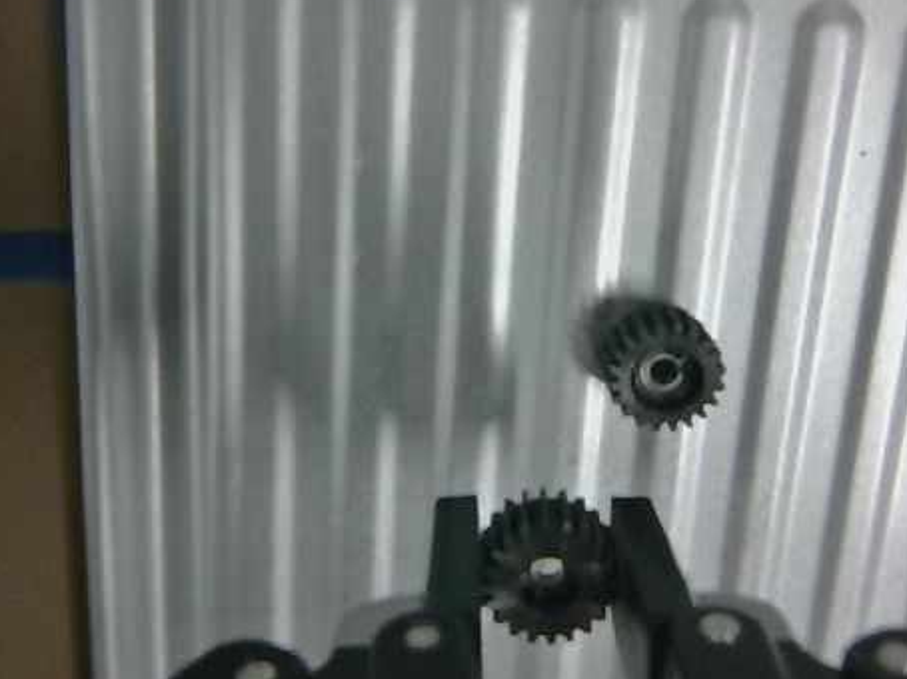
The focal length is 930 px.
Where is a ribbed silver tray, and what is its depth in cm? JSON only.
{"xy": [438, 72], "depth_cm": 20.1}
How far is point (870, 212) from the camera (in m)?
0.212
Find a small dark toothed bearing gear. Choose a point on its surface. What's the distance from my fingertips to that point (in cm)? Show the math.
Where the fingertips would meet: at (543, 558), depth ≈ 16.0 cm
Small dark toothed bearing gear: at (660, 362), depth ≈ 20.7 cm
Ahead = object depth − fingertip depth = 20.7 − 16.0 = 4.7 cm
Right of the fingertips ≈ 2.9 cm
Down from the fingertips ≈ -2.7 cm
Straight-line distance = √(ahead² + right² + down²) = √(4.7² + 2.9² + (-2.7)²) = 6.1 cm
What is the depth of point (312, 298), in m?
0.210
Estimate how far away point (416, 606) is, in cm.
14.1
